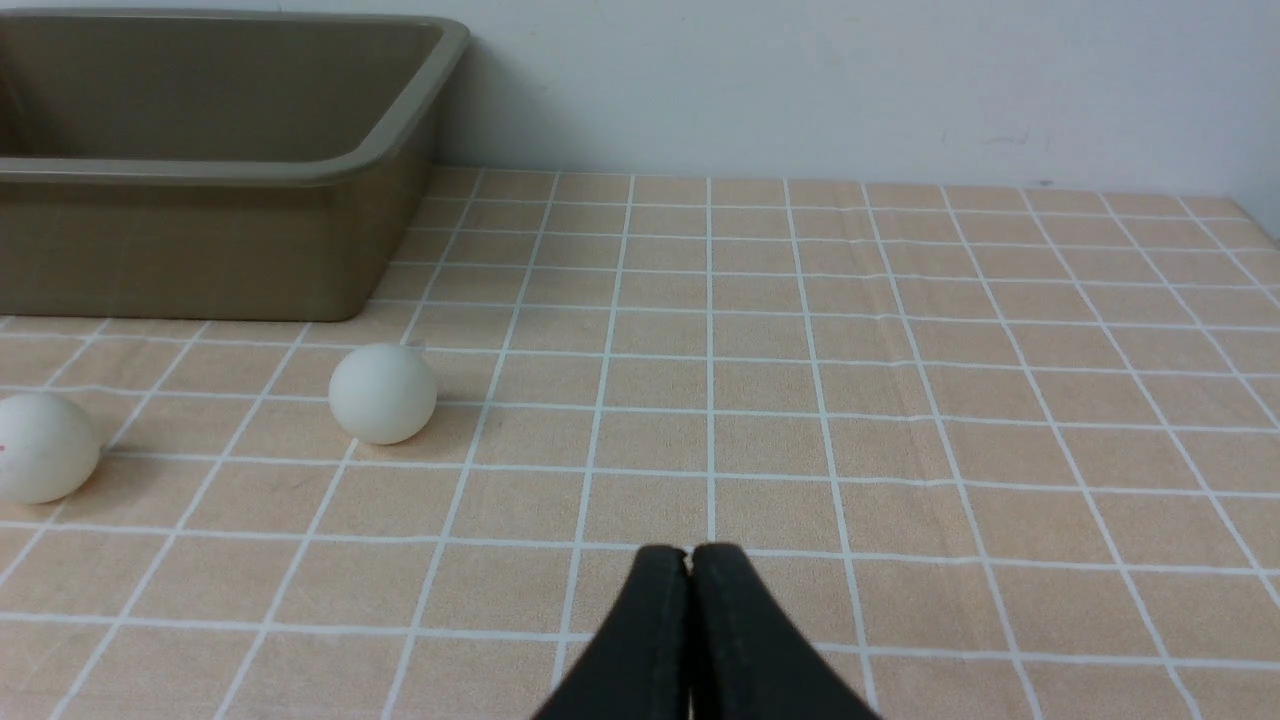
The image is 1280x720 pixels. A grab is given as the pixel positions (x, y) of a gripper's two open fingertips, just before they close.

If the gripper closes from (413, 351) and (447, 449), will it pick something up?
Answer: No

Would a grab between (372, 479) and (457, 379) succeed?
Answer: Yes

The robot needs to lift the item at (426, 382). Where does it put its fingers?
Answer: [[297, 449], [474, 395]]

